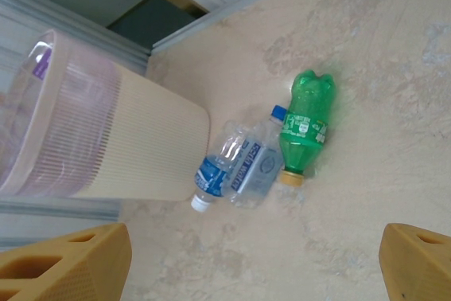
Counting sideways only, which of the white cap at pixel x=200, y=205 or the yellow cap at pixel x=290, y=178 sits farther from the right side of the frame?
the white cap
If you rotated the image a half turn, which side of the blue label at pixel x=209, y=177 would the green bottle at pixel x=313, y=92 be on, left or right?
left
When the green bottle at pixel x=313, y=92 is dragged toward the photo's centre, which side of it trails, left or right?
right
